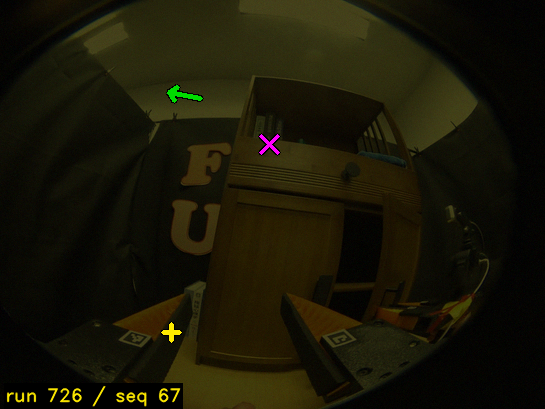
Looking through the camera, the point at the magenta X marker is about 0.383 m away.
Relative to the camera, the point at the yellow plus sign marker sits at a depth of 0.071 m.
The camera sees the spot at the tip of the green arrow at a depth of 1.417 m.
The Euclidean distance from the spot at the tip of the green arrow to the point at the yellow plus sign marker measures 2.282 m.
